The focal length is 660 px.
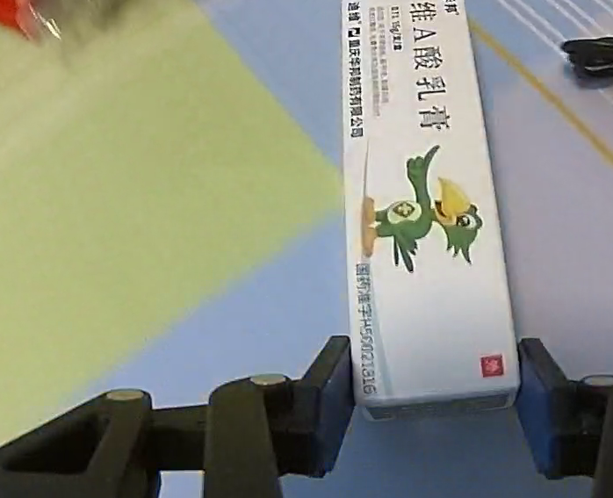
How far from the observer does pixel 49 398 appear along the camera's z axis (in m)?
0.194

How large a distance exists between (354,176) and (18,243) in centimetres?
12.4

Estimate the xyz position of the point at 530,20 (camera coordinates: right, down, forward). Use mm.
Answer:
(76, -80, 209)

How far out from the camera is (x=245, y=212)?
8.01 inches

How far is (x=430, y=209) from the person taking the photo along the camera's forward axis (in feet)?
0.537

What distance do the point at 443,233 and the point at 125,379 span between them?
104 millimetres

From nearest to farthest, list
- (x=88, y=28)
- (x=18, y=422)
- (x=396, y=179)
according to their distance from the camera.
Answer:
(x=396, y=179), (x=18, y=422), (x=88, y=28)

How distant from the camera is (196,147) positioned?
215mm

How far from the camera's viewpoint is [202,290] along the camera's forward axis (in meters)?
0.197

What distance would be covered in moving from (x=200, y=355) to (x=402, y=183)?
0.077 meters

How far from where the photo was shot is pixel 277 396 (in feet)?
0.357

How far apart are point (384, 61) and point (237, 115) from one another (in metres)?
0.056

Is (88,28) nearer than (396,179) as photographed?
No

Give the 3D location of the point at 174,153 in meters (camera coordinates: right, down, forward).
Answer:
(-0.045, -0.031, 0.215)

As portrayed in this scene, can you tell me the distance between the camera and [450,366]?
0.147 m

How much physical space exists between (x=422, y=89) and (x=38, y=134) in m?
0.143

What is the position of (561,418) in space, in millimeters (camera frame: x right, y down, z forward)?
(40, 28, 99)

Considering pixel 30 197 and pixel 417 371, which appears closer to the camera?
pixel 417 371

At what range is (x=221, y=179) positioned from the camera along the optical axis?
0.209m

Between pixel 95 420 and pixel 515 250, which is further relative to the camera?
pixel 515 250

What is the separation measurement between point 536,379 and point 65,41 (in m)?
0.216

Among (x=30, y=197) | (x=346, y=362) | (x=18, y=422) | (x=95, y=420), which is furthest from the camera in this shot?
(x=30, y=197)

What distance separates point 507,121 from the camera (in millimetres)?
197
